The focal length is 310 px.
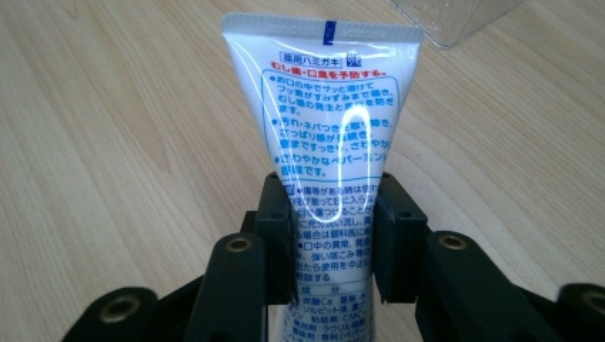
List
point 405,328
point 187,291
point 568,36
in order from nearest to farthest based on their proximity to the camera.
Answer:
point 187,291 < point 405,328 < point 568,36

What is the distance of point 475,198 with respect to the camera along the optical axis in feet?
0.543

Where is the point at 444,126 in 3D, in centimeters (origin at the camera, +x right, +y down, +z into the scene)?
(8.3, -2.6, 18.0)

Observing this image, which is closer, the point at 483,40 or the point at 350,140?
the point at 350,140

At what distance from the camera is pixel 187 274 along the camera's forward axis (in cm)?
15.8

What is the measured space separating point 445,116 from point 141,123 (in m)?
0.183

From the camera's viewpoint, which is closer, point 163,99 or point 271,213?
point 271,213

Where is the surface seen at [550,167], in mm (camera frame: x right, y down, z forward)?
(137, -2, 170)

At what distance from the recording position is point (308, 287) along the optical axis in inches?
3.25

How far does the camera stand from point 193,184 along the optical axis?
17.4 centimetres

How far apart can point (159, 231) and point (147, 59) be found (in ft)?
0.382

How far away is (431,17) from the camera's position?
0.192m

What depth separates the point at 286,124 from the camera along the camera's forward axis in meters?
0.082

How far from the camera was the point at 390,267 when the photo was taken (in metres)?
0.075

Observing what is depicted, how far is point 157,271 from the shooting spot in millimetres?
159

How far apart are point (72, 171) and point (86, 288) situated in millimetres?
68

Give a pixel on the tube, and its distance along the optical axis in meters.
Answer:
(321, 134), 0.082 meters

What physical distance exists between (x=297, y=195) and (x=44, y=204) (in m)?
0.171
